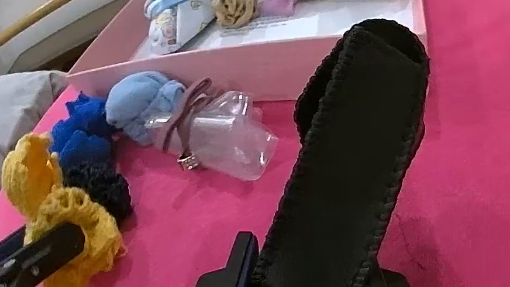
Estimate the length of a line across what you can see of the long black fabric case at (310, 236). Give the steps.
Actual size ≈ 3.0 cm
Opposite edges: (272, 222), (376, 260)
Size in pixels = sqrt((376 - 272)^2 + (260 - 222)^2) = 111 px
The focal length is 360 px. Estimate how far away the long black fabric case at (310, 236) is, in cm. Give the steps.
Depth = focal length * actual size / size in pixels = 360 * 3.0 / 111 = 9.7 cm
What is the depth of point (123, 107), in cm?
21.4
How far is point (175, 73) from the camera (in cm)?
23.0
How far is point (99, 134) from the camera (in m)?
0.23
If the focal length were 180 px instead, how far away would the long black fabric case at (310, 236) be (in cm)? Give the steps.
Depth = focal length * actual size / size in pixels = 180 * 3.0 / 111 = 4.9 cm
